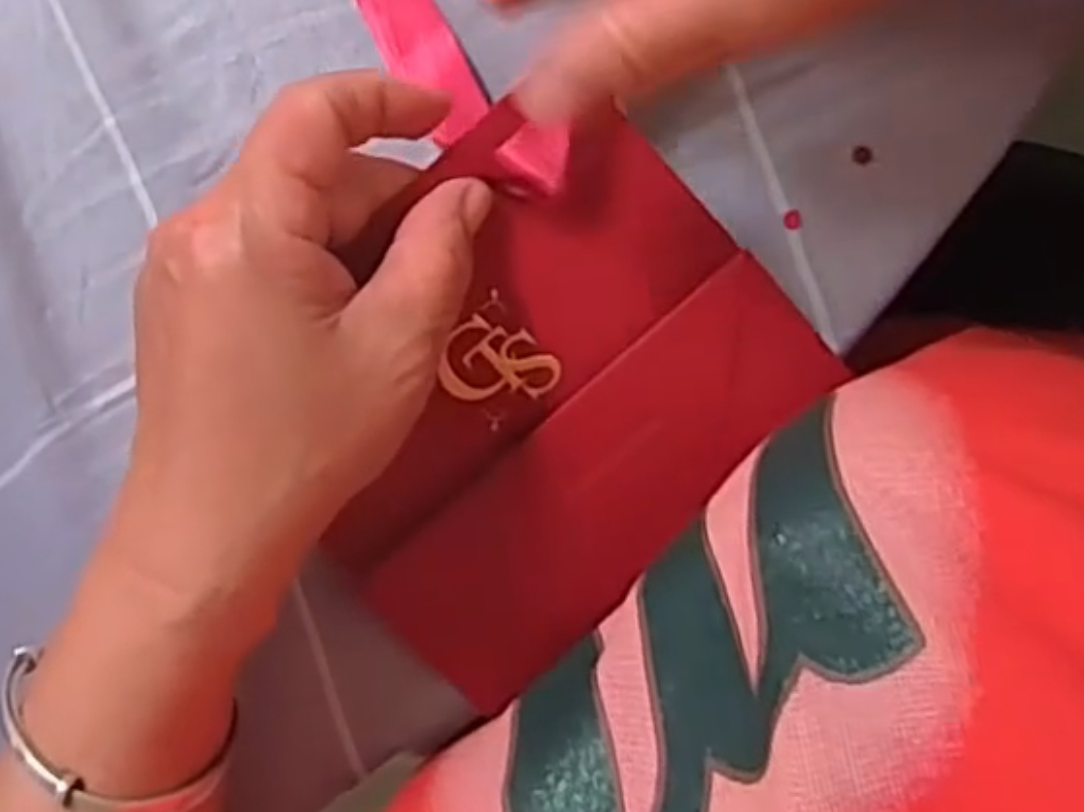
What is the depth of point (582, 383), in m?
0.295
